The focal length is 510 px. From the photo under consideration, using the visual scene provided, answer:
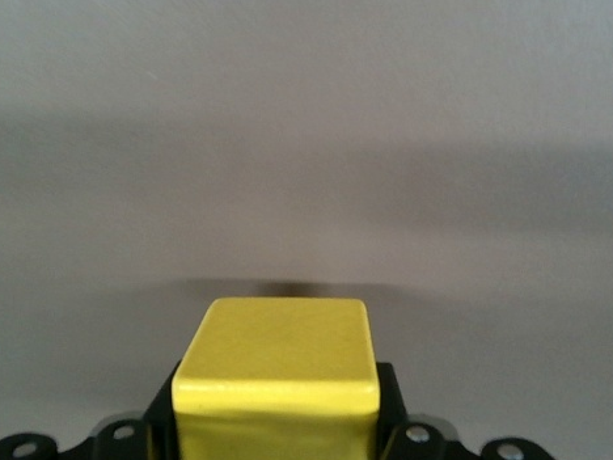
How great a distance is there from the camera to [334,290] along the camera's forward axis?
0.191m

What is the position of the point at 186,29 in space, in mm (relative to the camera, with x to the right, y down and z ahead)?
(-39, -65, 163)

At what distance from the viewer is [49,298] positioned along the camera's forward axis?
0.640 ft

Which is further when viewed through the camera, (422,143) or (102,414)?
(102,414)

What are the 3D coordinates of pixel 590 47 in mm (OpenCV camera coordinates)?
(93, -60, 160)

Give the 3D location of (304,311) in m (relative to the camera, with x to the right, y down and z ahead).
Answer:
(0.000, 0.025, 0.159)

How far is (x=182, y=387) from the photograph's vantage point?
4.92 inches

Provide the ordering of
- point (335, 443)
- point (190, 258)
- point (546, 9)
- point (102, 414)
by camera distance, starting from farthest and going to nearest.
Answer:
point (102, 414)
point (190, 258)
point (546, 9)
point (335, 443)

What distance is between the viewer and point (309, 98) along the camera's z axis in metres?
0.169

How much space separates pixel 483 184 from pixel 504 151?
1.3 cm

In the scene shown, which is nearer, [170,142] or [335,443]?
[335,443]

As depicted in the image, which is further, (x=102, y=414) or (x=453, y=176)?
(x=102, y=414)

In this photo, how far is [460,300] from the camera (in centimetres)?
19.1

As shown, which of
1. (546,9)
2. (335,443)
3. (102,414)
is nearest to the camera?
(335,443)

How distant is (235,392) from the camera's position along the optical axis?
124 mm

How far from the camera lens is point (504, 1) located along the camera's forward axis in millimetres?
157

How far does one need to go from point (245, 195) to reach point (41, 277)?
3.31 inches

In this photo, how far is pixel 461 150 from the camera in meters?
0.173

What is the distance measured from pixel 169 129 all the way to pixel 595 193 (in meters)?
0.151

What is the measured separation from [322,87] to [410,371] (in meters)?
0.114

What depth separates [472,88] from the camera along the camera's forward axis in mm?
166

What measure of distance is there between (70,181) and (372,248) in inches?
4.34

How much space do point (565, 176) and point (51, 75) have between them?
0.179 metres
